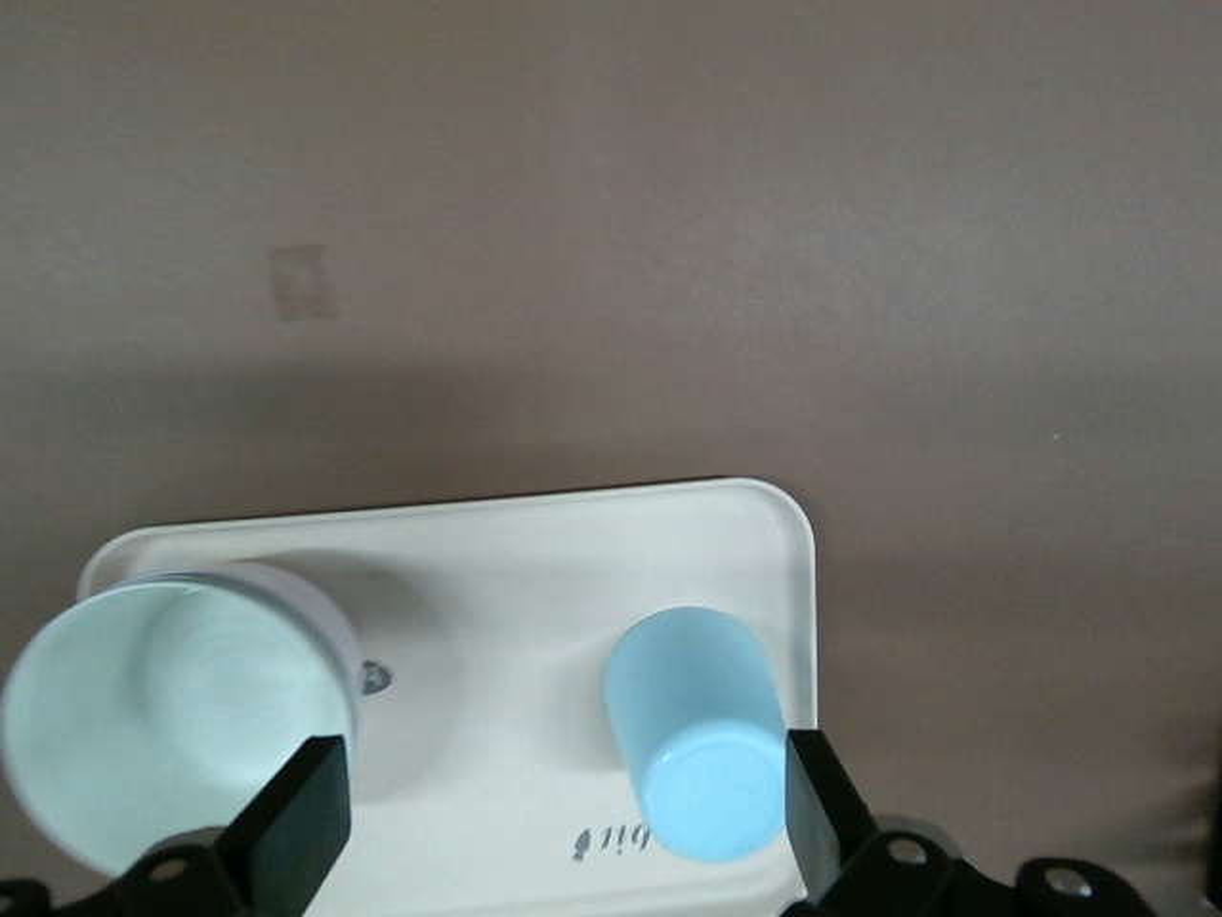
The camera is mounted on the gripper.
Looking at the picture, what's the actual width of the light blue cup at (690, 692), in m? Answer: 0.060 m
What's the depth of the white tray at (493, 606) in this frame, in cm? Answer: 32.2 cm
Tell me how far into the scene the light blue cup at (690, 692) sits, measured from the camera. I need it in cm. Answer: 27.1 cm
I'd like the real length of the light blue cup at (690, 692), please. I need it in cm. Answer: 9.9 cm
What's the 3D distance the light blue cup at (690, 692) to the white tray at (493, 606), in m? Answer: 0.098 m
